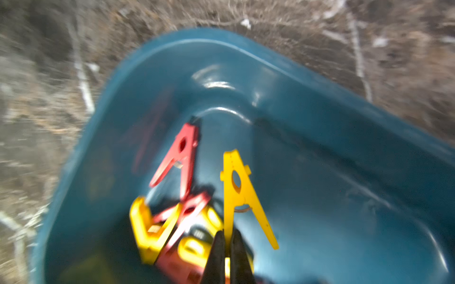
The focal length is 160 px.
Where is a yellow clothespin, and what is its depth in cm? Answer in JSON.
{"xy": [152, 234], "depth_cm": 11.7}
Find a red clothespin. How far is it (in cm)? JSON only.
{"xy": [182, 151], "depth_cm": 12.2}
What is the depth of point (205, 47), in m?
0.07
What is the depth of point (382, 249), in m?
0.12
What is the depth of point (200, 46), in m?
0.07
